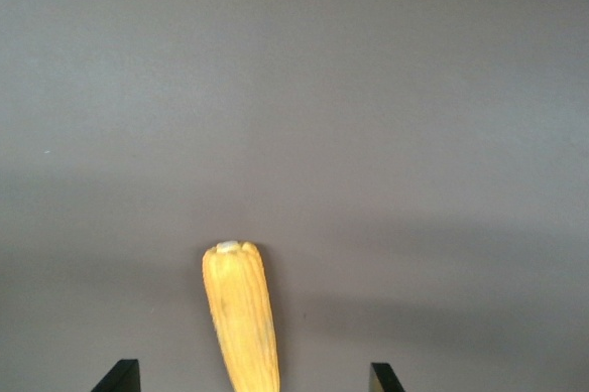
**How far left/right, up/down and in/out from the fingertips is the corn at (233,267)?
[1] 1.1 inches to the left / 0.4 inches up / 6.1 inches forward
[2] 1.1 inches to the right / 0.4 inches up / 6.1 inches forward**
1

